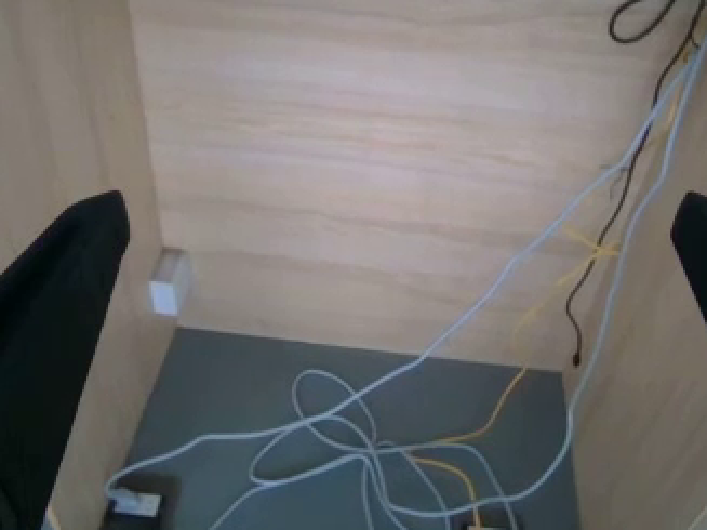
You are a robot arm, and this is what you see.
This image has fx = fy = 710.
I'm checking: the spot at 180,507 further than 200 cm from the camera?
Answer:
Nope
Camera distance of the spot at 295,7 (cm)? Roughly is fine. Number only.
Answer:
91
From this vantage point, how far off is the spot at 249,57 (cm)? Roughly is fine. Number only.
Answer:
96
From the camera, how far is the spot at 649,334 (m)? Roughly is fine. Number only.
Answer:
0.96
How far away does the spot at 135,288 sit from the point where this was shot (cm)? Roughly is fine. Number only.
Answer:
111
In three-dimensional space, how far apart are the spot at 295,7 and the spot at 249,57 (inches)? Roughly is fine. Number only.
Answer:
4
